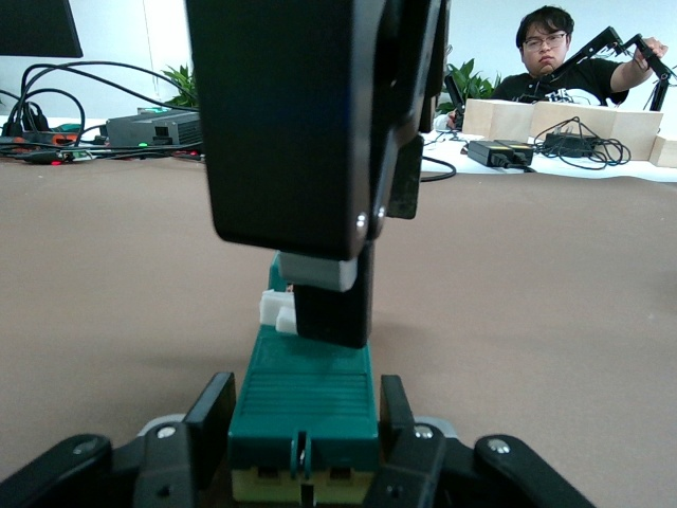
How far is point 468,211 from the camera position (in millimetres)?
425

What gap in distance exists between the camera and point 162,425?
11.5 cm

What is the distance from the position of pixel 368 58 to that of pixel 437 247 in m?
0.26

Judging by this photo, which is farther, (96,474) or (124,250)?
(124,250)

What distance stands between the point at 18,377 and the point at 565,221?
0.43 meters

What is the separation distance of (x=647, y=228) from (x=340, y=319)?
0.39 m

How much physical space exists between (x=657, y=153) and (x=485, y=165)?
35.4cm

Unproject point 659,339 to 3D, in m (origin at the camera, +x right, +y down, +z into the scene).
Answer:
(0.169, 0.043, 0.215)

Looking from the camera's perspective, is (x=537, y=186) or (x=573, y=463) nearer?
(x=573, y=463)

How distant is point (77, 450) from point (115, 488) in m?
0.01

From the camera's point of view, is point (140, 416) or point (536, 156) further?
point (536, 156)

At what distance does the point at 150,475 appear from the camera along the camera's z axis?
89mm

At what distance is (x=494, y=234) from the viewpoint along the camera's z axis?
36.1cm

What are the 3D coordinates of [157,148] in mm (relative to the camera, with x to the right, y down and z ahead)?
(-279, -166, 617)

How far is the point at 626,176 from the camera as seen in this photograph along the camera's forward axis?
61.6 cm

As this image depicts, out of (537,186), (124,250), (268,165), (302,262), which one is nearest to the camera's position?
(268,165)

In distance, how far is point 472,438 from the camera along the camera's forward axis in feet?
0.50

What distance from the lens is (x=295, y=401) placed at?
126mm

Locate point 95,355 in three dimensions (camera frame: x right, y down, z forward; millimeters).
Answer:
(-116, 45, 191)

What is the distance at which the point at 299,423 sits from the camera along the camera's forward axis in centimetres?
11.9

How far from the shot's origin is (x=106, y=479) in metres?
0.10

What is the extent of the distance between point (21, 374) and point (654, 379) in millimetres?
283

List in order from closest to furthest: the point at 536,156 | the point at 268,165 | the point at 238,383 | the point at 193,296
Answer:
the point at 268,165 < the point at 238,383 < the point at 193,296 < the point at 536,156
